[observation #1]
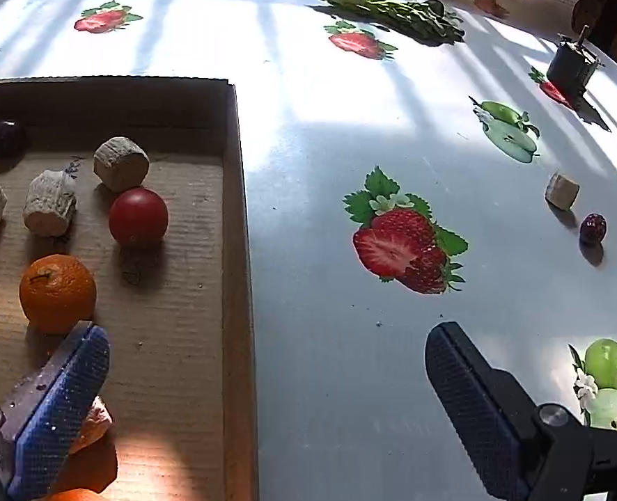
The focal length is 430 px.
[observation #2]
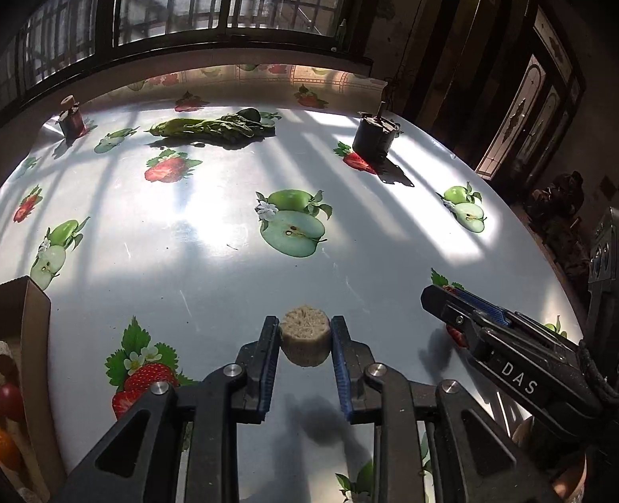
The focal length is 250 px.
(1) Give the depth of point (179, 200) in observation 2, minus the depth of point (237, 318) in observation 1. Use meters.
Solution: 0.040 m.
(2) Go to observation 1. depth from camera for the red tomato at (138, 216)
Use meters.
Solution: 0.190 m.
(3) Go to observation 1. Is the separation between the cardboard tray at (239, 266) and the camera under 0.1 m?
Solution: No.
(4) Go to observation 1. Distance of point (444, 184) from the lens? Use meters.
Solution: 0.284 m.
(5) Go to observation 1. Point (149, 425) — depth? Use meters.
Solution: 0.156 m.
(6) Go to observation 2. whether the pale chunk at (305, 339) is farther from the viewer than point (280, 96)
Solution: No.
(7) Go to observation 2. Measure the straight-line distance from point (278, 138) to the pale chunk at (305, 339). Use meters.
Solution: 0.314 m.
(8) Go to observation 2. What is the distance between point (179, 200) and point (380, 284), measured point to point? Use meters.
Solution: 0.208 m.
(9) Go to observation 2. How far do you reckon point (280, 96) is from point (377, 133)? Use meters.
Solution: 0.275 m.
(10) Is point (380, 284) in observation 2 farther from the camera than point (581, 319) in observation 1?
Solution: No.
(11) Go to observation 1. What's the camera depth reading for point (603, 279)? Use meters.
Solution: 0.261 m.
